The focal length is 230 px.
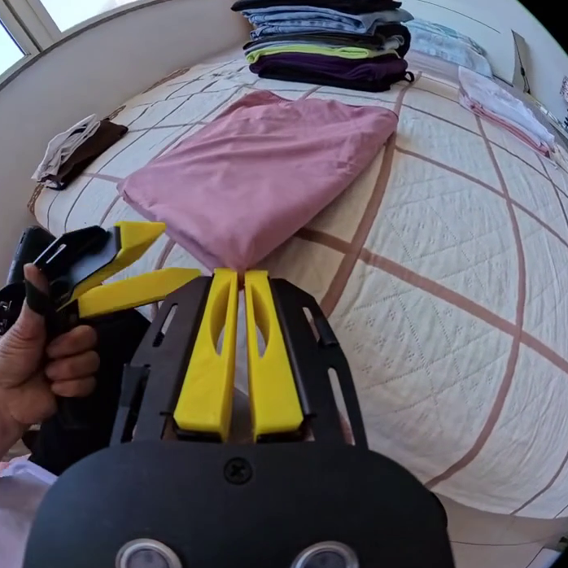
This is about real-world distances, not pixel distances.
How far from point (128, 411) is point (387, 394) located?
0.17 m

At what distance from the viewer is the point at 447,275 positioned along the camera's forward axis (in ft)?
0.56

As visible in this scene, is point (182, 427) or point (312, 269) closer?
point (182, 427)

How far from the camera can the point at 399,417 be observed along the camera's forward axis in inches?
5.72

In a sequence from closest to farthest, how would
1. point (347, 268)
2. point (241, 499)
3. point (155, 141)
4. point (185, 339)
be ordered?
1. point (241, 499)
2. point (185, 339)
3. point (347, 268)
4. point (155, 141)

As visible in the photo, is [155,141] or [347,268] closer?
[347,268]

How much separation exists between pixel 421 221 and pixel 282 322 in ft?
0.61

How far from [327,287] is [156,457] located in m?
0.16

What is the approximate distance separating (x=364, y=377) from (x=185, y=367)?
137 mm

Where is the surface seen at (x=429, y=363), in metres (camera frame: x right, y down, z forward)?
(0.113, 0.057, 0.150)

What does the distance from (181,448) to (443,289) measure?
0.21 meters

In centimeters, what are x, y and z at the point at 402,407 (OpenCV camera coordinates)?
(9.3, 8.9, 14.6)

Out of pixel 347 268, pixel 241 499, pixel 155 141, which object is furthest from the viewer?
pixel 155 141

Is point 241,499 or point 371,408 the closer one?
point 241,499

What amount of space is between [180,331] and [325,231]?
161mm

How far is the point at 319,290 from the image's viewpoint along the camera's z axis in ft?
0.60

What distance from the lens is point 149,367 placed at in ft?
0.21

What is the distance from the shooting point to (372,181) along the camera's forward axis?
22.6 cm

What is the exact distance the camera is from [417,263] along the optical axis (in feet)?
0.59

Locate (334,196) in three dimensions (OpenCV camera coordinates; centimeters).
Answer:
(5.0, -8.4, 21.1)

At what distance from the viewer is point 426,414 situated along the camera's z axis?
140mm

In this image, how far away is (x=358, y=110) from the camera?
27.6cm

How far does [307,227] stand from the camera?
208 mm
